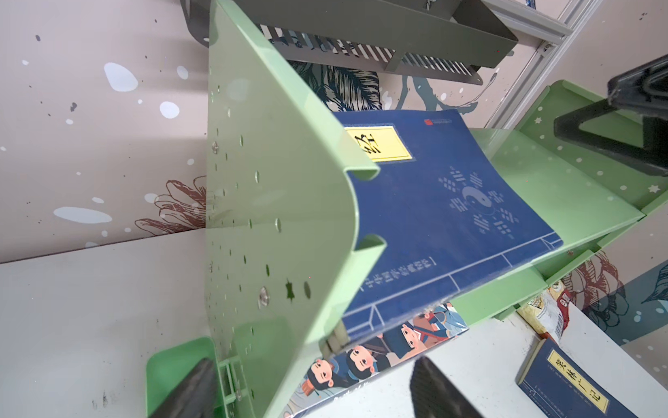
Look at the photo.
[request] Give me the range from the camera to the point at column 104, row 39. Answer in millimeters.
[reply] approx. 280 millimeters
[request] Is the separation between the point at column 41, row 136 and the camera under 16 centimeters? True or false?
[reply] false
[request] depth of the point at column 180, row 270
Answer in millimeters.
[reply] approx. 415 millimeters
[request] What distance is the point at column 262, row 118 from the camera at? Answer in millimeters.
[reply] approx. 116 millimeters
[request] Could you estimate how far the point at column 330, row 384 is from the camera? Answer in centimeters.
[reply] approx. 23.0 centimeters
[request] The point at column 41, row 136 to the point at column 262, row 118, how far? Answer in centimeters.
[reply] approx. 36.8 centimeters
